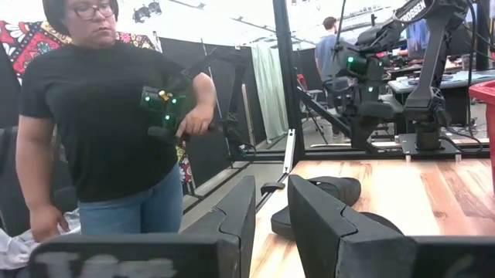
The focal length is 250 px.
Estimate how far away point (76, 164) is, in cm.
71.7
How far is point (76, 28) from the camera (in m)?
0.69
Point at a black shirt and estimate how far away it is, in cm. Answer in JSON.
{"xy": [83, 83], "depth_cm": 67.3}
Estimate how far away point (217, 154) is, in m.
3.48
